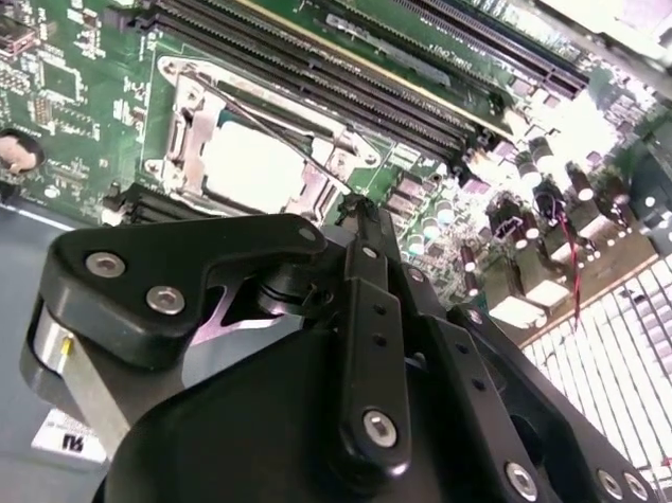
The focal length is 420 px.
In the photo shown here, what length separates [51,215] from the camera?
0.25 metres

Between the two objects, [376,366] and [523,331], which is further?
[523,331]

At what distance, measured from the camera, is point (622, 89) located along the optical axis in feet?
0.53

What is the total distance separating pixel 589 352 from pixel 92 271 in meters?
0.20

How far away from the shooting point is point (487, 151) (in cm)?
17.3

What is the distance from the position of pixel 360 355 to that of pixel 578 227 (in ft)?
0.55

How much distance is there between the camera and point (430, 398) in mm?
85

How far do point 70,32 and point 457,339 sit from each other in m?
0.19

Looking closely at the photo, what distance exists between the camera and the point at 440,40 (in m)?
0.16

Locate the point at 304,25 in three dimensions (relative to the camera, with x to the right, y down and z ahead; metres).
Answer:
(-0.010, -0.070, 0.130)

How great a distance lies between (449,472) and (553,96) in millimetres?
154

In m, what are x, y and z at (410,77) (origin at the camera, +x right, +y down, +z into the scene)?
(0.025, -0.058, 0.140)

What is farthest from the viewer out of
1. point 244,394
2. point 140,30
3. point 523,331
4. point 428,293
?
point 523,331

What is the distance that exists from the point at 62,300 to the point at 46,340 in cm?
1.3

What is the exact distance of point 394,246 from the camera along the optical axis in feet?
0.45

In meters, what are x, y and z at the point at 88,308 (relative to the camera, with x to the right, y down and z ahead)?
(-0.040, 0.009, 0.068)

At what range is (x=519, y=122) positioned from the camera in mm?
155

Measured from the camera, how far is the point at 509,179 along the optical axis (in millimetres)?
197

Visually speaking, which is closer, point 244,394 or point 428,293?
point 244,394

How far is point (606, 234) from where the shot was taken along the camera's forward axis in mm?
193

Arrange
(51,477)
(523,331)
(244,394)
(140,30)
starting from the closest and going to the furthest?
1. (244,394)
2. (140,30)
3. (51,477)
4. (523,331)

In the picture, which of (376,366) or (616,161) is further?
(616,161)

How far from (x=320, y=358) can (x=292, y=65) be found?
0.427 ft
